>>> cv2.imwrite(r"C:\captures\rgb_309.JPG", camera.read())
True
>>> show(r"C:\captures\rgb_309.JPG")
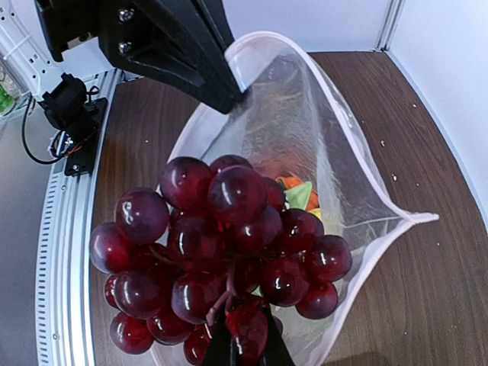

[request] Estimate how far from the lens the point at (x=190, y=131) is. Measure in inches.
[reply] It's roughly 5.0 inches from the lens.
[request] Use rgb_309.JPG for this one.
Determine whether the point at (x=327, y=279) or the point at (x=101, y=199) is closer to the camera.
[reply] the point at (x=327, y=279)
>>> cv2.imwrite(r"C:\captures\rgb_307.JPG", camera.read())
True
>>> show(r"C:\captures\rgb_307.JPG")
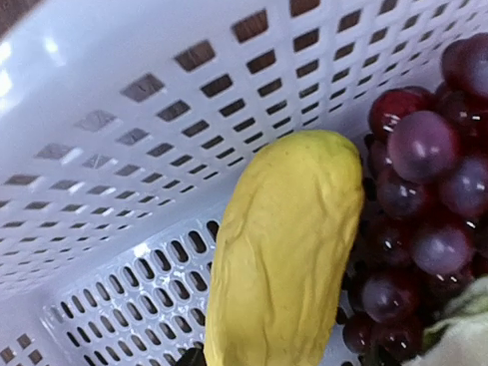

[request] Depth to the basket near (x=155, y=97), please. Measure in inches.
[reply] Around 2.3 inches.
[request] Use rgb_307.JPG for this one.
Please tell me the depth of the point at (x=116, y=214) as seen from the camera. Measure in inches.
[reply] Around 4.3 inches.
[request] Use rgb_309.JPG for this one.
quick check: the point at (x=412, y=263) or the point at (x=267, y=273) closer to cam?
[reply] Pretty sure it's the point at (x=267, y=273).
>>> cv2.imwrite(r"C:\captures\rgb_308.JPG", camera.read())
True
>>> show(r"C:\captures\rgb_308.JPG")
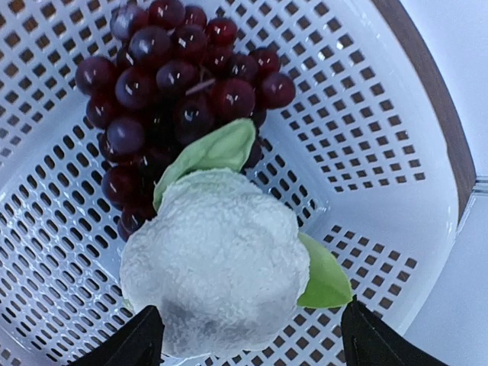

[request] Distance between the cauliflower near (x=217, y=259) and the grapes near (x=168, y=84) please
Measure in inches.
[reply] It comes to 3.2 inches.
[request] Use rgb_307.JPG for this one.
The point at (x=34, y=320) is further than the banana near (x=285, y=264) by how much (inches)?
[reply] My estimate is 1.9 inches.
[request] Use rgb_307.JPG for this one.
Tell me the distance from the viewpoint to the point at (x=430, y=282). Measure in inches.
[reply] That's 4.0 inches.
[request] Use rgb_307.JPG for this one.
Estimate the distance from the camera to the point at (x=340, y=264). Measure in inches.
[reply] Looks like 4.3 inches.
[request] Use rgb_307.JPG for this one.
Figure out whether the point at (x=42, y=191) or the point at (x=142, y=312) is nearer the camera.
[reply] the point at (x=42, y=191)
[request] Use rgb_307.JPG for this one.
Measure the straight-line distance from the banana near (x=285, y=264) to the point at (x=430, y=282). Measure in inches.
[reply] I'd say 2.0 inches.
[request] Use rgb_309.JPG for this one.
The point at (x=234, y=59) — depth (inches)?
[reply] That's 3.5 inches.
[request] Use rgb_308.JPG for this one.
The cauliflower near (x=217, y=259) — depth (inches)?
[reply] I'd estimate 3.8 inches.
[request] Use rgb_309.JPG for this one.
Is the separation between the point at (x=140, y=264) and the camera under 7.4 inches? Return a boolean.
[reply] true
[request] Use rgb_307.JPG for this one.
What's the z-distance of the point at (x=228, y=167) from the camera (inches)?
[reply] 5.0 inches.
